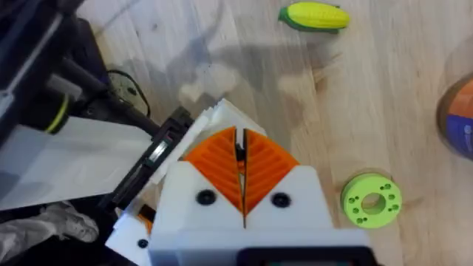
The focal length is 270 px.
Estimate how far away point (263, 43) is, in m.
0.379
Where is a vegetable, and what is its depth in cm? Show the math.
Location: (314, 17)
Edges: (279, 14), (349, 19)
Apparent size = √((349 − 279)² + (19 − 14)²) = 70 px
Physical size ≈ 9.1 cm
Distance = focal length × physical size ÷ apparent size = 270 × 9.1 ÷ 70 = 35.1 cm
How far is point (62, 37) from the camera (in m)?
0.097
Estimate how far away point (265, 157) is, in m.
0.171
